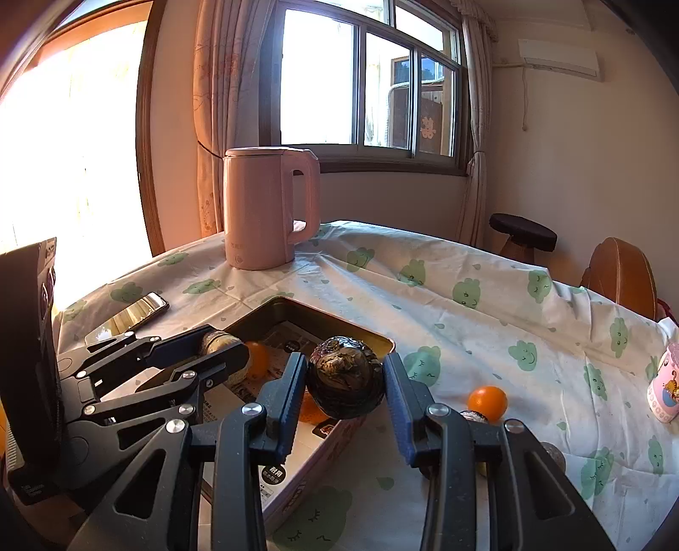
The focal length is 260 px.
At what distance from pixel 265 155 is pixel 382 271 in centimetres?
26.8

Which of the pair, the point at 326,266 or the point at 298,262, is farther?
the point at 298,262

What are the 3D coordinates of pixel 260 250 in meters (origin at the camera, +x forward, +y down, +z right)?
(0.438, -0.074, -0.144)

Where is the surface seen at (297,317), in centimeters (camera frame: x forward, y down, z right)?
(29.7, 2.9, -5.2)

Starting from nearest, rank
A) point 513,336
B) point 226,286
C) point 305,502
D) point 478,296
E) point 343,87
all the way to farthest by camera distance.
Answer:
point 305,502, point 513,336, point 478,296, point 226,286, point 343,87

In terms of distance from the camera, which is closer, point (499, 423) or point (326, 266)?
point (499, 423)

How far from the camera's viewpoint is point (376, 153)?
1433mm

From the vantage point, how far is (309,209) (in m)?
0.422

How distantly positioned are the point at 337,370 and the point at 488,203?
2616 mm

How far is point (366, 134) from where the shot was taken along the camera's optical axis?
1383mm

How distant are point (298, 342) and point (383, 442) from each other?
5.79 inches

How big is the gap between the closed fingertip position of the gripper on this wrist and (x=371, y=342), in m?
0.123

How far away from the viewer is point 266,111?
915 mm

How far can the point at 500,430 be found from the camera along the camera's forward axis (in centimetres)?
6.5

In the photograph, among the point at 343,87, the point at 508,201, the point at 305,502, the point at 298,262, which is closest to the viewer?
the point at 305,502

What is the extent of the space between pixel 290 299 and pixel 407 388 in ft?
0.704

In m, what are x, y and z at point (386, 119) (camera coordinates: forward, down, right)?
(1.425, -1.141, 0.293)

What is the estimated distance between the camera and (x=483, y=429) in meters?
0.068

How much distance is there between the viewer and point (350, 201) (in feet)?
4.604

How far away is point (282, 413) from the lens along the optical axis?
78 mm

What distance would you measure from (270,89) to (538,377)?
1.313m

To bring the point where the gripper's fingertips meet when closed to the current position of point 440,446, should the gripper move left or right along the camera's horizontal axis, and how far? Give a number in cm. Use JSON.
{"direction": "right", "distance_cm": 2.8}

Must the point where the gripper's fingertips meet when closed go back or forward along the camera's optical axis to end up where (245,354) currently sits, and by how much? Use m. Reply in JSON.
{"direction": "forward", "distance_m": 0.026}

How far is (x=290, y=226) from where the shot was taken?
455 millimetres

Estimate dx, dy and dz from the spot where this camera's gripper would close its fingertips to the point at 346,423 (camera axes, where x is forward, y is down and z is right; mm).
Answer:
(34, 54, 1)

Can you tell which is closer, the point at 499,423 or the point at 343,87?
the point at 499,423

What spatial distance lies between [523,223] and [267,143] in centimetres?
192.3
